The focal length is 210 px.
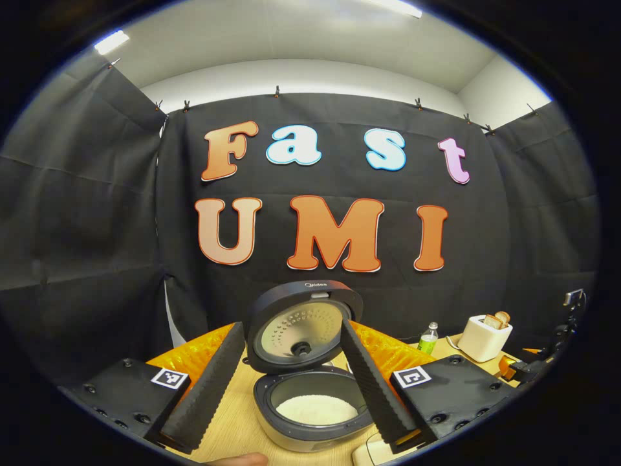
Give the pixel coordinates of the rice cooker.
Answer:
[308,430]

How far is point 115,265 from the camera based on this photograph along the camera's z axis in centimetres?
52.1

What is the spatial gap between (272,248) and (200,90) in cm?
116.7

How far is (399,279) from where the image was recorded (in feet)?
2.474

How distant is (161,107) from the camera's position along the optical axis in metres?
0.815

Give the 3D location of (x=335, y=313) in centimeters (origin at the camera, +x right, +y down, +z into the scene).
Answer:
(5.1, 17.4, 36.9)

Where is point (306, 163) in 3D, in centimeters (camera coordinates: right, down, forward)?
(-0.9, -32.2, 80.3)

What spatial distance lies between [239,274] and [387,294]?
611mm

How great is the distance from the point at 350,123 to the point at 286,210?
551 mm

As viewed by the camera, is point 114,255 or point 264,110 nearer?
point 114,255

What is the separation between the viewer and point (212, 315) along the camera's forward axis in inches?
34.19

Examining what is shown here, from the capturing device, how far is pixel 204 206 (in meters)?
0.819

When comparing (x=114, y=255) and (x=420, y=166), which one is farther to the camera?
(x=420, y=166)

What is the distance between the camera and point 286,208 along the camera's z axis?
785mm

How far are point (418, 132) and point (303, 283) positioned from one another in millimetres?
937

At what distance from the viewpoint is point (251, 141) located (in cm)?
82.4

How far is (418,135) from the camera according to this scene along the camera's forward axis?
30.25 inches
